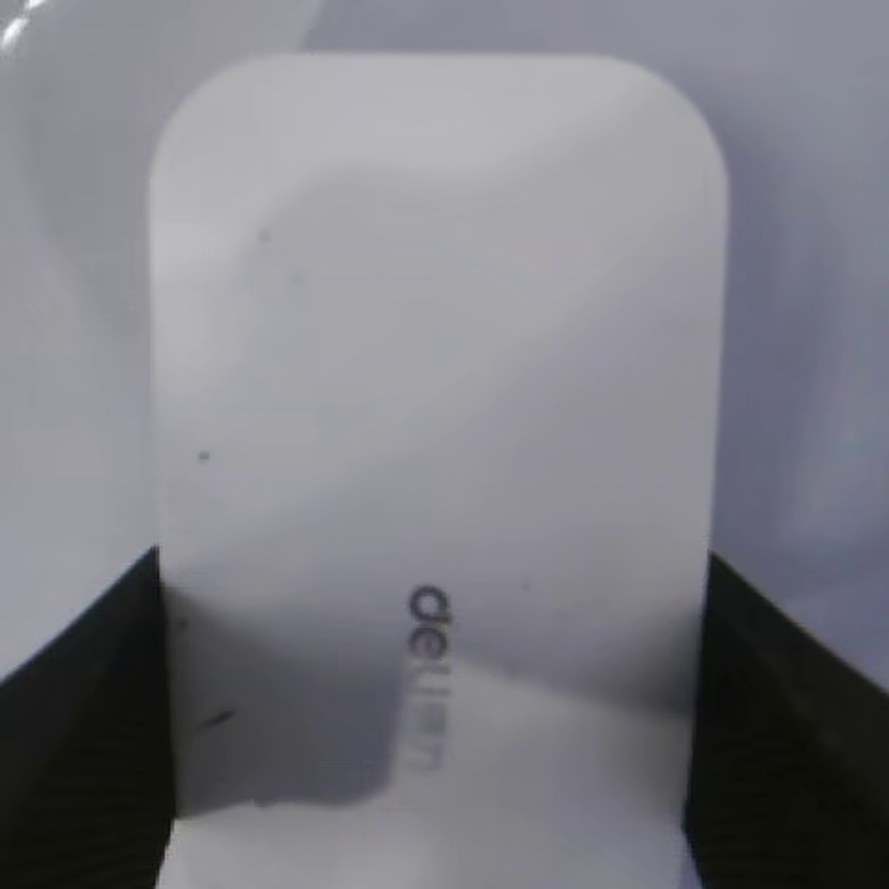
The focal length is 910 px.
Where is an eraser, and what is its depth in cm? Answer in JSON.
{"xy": [432, 371], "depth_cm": 9.8}
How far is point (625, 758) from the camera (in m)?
0.103
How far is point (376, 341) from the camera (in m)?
0.098
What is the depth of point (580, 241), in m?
0.097
